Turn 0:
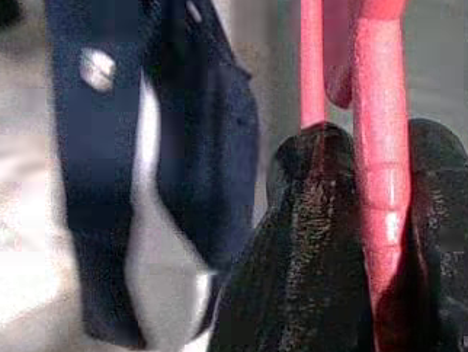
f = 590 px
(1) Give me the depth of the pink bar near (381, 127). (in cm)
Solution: 6.6 cm.
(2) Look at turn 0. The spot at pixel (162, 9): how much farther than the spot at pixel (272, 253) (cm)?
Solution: 17.6 cm.
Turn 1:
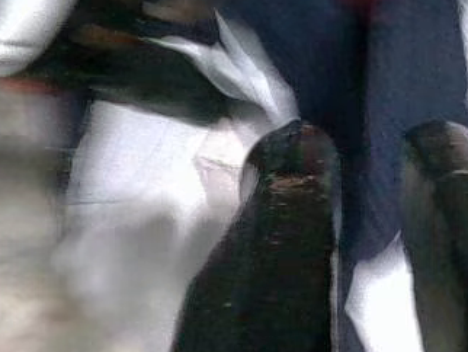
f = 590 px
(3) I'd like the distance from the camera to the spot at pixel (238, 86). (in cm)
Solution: 20.4 cm.
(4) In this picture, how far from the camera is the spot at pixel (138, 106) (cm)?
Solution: 22.1 cm.
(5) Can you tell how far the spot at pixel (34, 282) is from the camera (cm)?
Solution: 93.9 cm.
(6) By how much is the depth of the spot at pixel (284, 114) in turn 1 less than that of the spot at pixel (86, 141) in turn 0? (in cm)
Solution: 7.0 cm.
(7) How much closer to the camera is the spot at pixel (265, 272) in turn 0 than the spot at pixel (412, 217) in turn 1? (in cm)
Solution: 2.1 cm.
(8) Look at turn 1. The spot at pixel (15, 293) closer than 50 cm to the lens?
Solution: No.
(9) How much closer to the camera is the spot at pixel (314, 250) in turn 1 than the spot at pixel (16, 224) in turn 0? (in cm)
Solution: 85.8 cm.
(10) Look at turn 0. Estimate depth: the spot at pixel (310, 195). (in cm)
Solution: 7.0 cm.
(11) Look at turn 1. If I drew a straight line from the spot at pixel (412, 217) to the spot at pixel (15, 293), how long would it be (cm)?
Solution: 92.0 cm.
